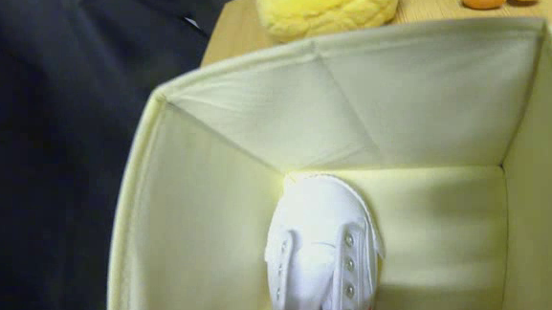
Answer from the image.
Of point (506,144) and point (60,199), the one with the larger depth is point (60,199).
Between point (223,247) and point (144,70), the lens is nearest to point (223,247).
Of point (331,24) and point (86,68), the one with the larger depth is point (86,68).
The camera sees point (87,146) at a depth of 0.662m.
